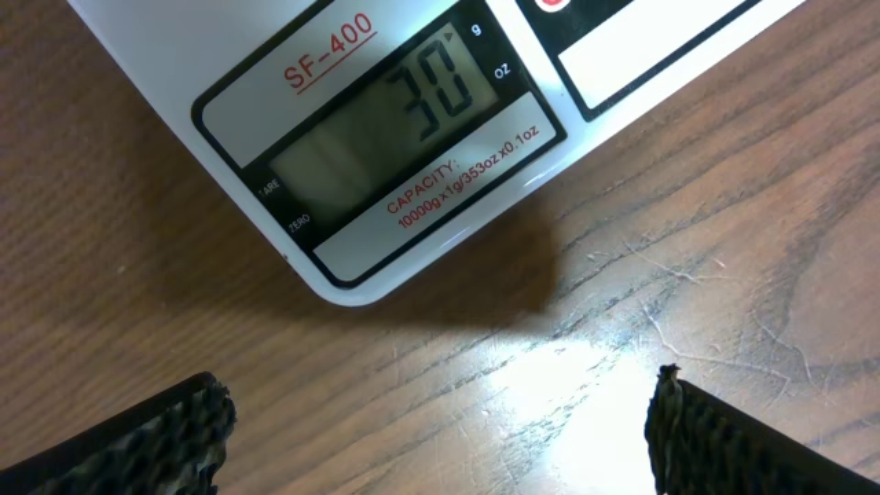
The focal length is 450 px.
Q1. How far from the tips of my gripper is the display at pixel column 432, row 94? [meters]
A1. The fingertips are 0.069 meters from the display at pixel column 432, row 94.

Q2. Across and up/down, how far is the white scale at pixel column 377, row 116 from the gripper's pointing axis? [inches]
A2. To center the white scale at pixel column 377, row 116 on the tool axis, the gripper moves 0.6 inches to the left and 2.1 inches up.

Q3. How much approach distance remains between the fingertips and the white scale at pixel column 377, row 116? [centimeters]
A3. The white scale at pixel column 377, row 116 is 3.4 centimeters ahead.

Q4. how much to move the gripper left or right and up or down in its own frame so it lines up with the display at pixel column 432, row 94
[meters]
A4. In the gripper's own frame, pointing the fingers straight at the display at pixel column 432, row 94 calls for a shift of 0.002 meters to the left and 0.059 meters up.

